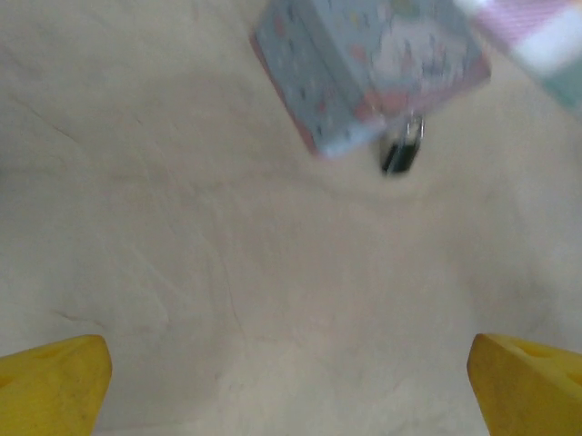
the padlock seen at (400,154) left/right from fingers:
0.10 metres to the right
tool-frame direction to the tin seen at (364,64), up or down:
up
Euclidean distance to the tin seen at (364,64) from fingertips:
0.20 metres
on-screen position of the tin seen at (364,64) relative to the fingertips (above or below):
above
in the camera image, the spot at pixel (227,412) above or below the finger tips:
below
